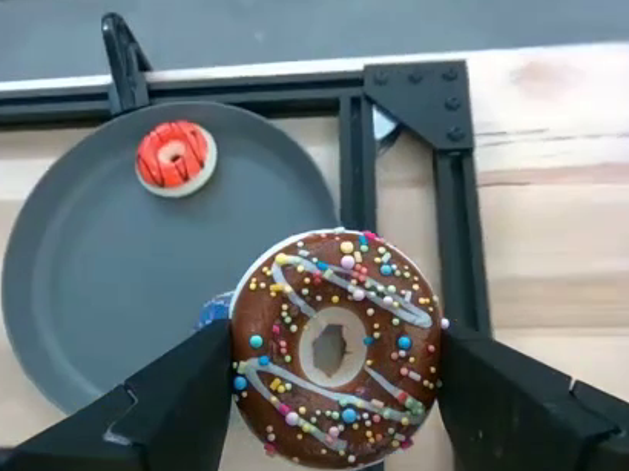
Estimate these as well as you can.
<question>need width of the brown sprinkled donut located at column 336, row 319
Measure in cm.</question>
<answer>4.0 centimetres</answer>
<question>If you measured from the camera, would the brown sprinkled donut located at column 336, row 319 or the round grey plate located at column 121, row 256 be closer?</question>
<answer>the brown sprinkled donut</answer>
